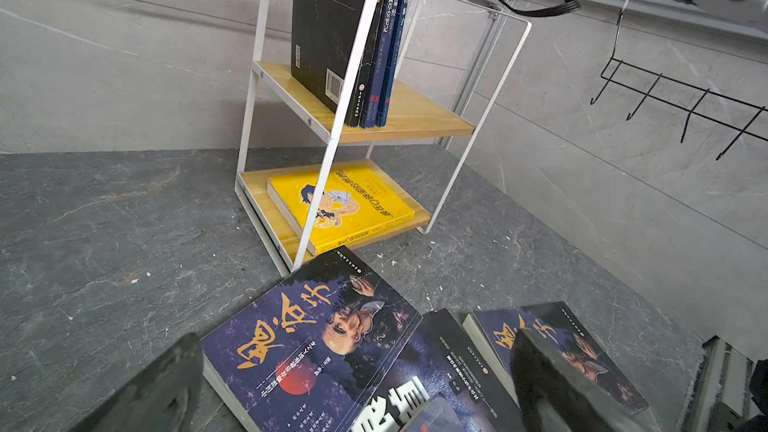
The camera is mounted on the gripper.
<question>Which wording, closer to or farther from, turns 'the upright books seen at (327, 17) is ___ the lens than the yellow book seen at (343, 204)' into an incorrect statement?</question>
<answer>farther from</answer>
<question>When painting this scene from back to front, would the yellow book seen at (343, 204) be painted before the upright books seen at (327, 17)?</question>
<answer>yes</answer>
